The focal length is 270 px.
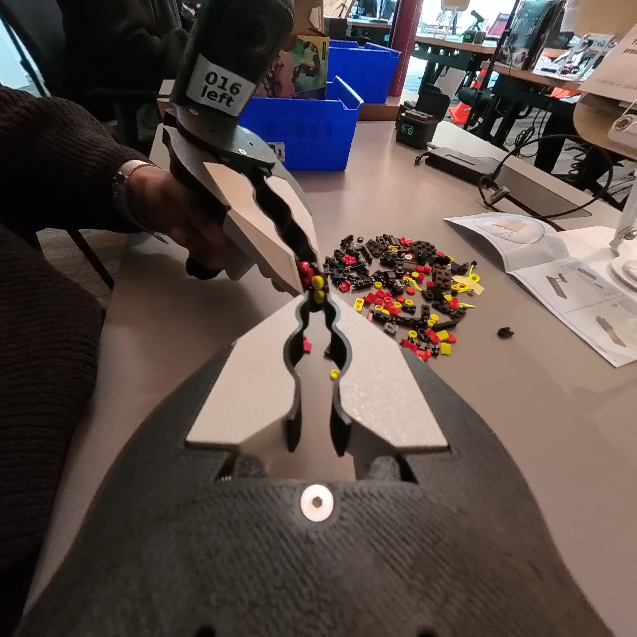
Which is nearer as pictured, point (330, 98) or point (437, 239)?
point (437, 239)

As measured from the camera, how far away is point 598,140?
0.924 ft

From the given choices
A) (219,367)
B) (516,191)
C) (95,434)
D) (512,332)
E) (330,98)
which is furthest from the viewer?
(330,98)

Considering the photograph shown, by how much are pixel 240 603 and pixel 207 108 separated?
0.853ft

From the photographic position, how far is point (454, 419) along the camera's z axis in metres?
0.070

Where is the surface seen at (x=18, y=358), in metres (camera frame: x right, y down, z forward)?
(-0.181, 0.024, 0.162)

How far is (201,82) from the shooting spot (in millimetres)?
177

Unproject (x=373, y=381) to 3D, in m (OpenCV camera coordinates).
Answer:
(0.016, 0.019, 0.081)

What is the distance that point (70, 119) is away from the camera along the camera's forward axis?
0.791 feet

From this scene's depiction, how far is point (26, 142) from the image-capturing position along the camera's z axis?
22.6cm

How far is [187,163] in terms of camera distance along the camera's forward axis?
15.5cm

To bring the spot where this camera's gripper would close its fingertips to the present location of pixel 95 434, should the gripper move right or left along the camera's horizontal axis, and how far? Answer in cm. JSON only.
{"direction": "left", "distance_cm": 14.9}

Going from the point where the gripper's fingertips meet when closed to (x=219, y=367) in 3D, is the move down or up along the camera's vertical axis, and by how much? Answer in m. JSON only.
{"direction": "down", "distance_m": 0.030}

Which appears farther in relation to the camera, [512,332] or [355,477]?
[512,332]

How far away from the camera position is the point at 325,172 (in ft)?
1.587

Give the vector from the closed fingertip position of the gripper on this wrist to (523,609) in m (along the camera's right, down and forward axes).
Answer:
(0.030, 0.056, -0.114)

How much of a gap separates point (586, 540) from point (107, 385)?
332mm

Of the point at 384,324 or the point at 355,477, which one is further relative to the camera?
the point at 384,324

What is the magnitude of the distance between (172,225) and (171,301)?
0.073 meters

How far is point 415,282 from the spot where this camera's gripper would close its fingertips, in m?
0.180

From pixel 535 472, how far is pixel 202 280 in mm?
322

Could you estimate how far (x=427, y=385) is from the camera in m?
0.080

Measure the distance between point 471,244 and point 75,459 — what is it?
44.9 centimetres

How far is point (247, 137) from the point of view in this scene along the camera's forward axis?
20.5 cm

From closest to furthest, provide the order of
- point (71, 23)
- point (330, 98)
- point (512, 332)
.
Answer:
point (512, 332) → point (330, 98) → point (71, 23)

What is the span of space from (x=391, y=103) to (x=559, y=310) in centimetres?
75.5

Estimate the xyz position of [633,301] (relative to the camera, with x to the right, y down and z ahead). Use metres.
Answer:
(0.348, -0.019, 0.296)
